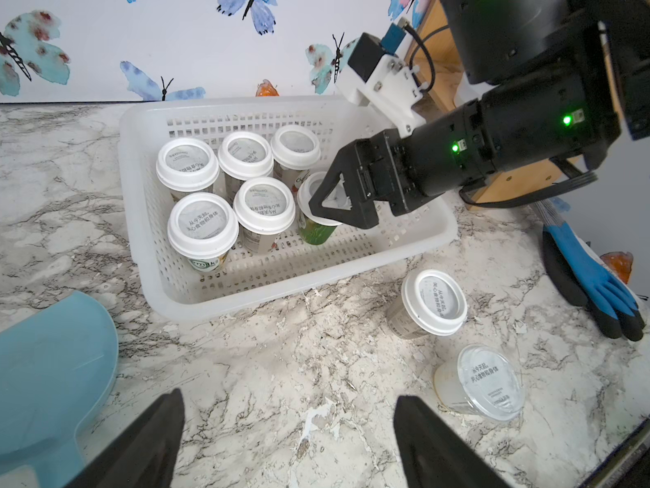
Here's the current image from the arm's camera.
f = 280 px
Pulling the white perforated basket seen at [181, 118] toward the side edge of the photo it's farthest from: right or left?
Right
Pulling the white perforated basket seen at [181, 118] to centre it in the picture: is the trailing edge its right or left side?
Left
